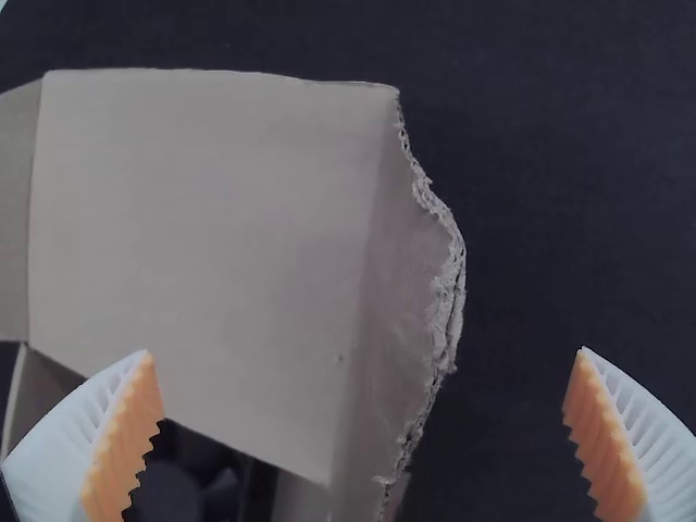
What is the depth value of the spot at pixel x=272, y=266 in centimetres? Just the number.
18.1
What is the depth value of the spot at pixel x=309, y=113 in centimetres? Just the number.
16.9
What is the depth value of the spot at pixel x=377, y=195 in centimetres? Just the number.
16.1
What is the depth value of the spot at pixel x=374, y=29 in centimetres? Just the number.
33.9
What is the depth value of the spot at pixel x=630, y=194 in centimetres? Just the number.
26.8
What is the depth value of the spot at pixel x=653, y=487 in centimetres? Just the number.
8.6
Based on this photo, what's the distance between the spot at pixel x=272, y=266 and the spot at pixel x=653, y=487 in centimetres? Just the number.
12.9
